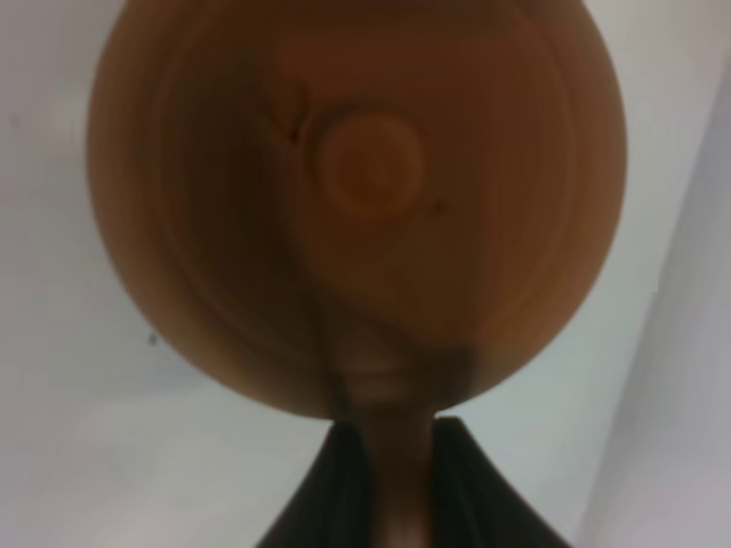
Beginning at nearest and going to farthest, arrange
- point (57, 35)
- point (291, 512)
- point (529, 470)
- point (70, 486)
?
1. point (291, 512)
2. point (57, 35)
3. point (70, 486)
4. point (529, 470)

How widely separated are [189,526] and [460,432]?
147 mm

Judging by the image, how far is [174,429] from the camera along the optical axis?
0.200 metres

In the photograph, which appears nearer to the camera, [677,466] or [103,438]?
[103,438]

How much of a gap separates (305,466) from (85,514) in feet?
0.283

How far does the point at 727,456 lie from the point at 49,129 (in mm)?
480

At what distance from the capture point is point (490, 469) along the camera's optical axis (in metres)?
0.096

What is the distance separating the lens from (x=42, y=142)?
0.140 meters

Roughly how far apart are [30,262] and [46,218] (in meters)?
0.010

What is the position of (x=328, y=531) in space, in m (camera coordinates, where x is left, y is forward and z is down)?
(0.004, 0.083, 0.030)

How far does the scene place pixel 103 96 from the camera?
0.144m

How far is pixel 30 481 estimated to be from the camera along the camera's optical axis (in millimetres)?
172

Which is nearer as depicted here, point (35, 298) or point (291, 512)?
point (291, 512)

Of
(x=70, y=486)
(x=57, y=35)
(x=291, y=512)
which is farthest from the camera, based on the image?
(x=70, y=486)

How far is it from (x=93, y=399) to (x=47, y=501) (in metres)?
0.030

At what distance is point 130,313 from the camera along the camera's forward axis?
171mm

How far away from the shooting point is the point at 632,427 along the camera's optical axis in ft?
1.671

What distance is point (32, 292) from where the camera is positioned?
0.151 metres

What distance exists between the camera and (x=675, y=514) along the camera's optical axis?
19.86 inches

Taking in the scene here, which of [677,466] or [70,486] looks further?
[677,466]

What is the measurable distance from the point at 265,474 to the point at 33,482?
0.279 feet

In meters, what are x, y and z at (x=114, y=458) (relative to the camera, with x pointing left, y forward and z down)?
(0.067, 0.188, 0.049)

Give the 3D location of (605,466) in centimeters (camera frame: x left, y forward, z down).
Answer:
(-18.5, 53.0, 14.3)
